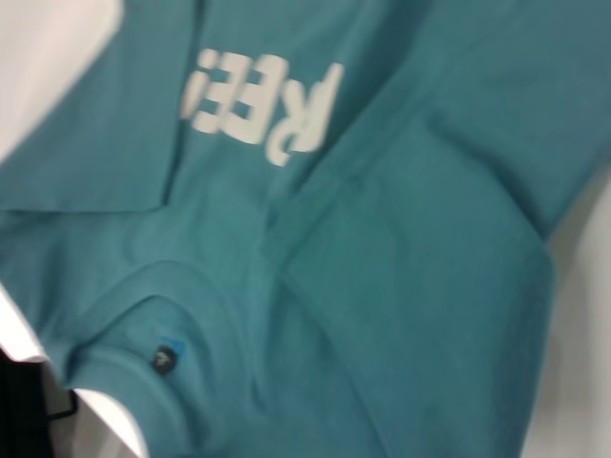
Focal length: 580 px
Q: depth of the spot at pixel (445, 176)
Report lengths in centimeters.
A: 24.3 cm or so.
Q: What's the z-distance of the spot at pixel (65, 363) from the camera, in centimeters?
A: 41.3 cm, roughly.
Q: Looking at this photo, is the spot at pixel (579, 194) farther from the camera than the spot at pixel (483, 43)? Return a boolean.
A: false
Q: Let me know the depth of the spot at pixel (407, 239). Report lengths in centimeters.
A: That's 24.4 cm.
Q: distance from the spot at pixel (445, 176) to the spot at pixel (483, 43), in centimeters?
A: The distance is about 6.2 cm.
